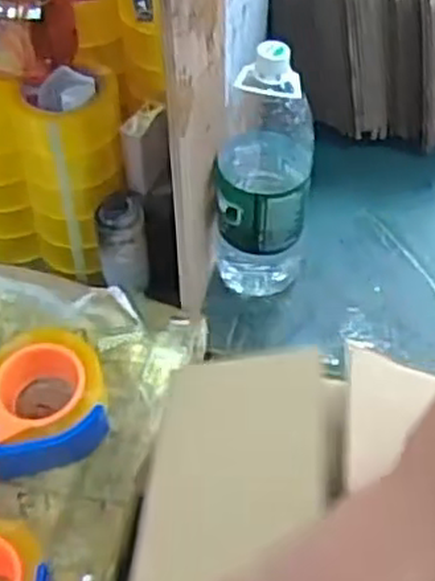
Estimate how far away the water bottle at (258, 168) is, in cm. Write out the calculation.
Edge pixels: (276, 40), (250, 297)
Real size: about 28.6 cm
Size in the image = sqrt((276 - 250)^2 + (297 - 40)^2) = 258 px
Focal length: about 790 px
Distance from the camera = focal length * real size / size in the image = 790 * 28.6 / 258 = 87.6 cm
